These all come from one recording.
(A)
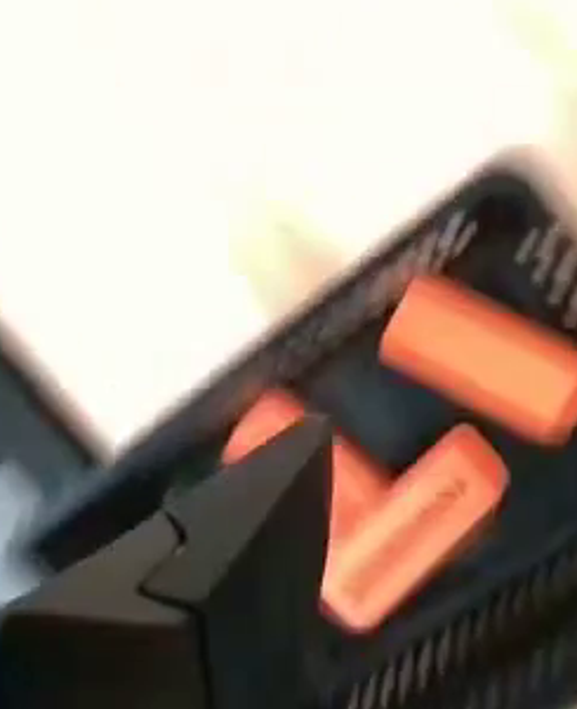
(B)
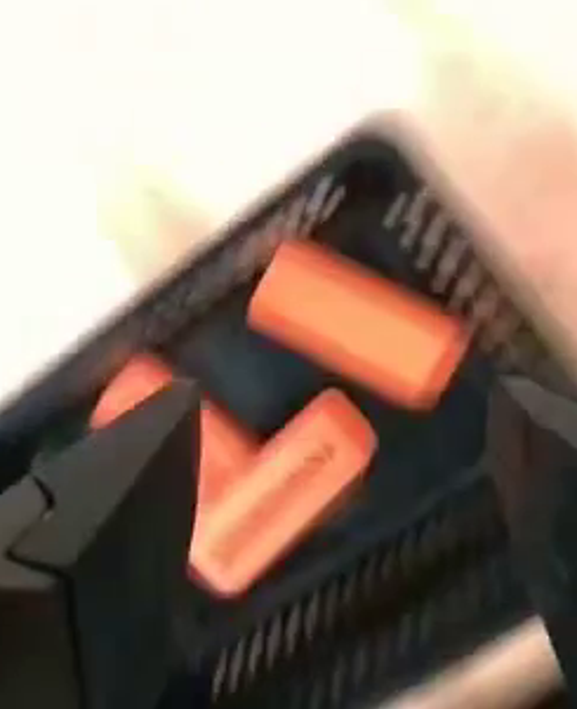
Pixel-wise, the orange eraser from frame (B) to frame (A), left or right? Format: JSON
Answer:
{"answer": "right"}
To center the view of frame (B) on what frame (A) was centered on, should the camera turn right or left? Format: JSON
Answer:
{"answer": "left"}
